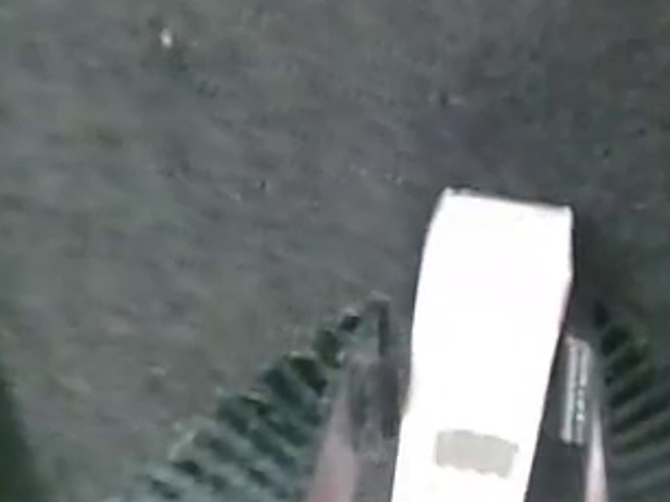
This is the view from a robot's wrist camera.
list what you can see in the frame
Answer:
There's a white elongated object, a pair of dark green ribbed gripper fingers and a dark grey surface.
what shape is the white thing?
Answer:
It's a long, narrow, roughly rectangular strip with a flat end at the top.
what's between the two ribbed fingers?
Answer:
A long white object with a small grey patch on it is between them.
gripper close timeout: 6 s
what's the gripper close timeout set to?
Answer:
The gripper close timeout is 6 s.
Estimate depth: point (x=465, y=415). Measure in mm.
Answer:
about 123 millimetres
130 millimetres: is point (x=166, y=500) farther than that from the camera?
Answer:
no
